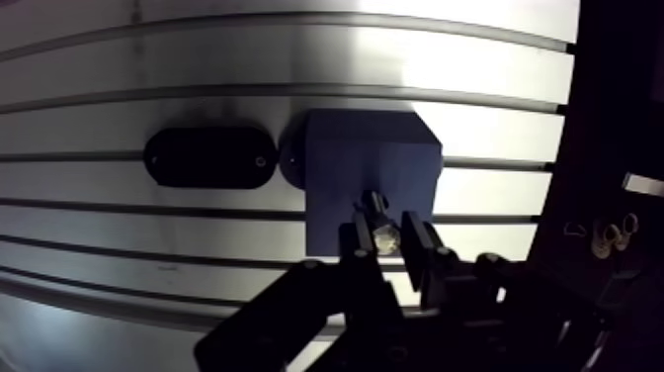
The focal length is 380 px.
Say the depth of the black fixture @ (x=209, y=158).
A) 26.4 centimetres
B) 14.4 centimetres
A
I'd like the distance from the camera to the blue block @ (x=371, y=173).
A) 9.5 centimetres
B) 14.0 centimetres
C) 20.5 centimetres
C
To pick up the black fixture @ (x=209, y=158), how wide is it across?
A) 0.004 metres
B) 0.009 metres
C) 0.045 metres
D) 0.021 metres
C
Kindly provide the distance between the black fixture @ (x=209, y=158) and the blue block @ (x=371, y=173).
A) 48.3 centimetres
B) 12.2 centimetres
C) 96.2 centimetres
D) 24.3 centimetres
B
